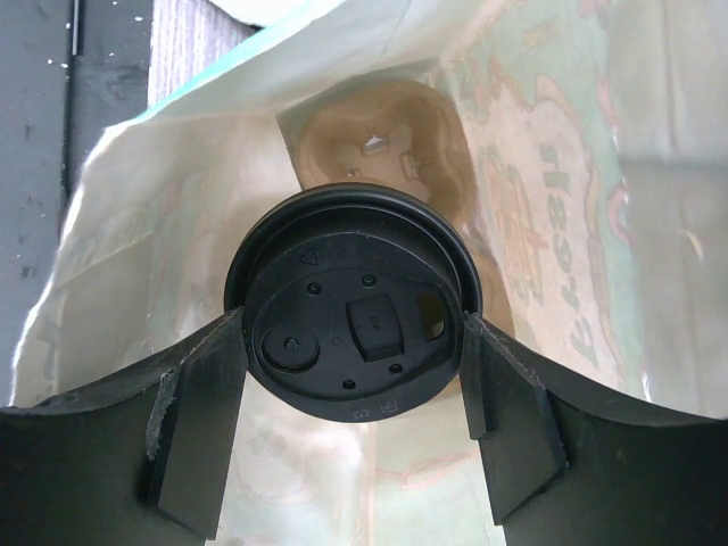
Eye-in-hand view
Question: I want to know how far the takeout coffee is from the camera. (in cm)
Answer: 13.9

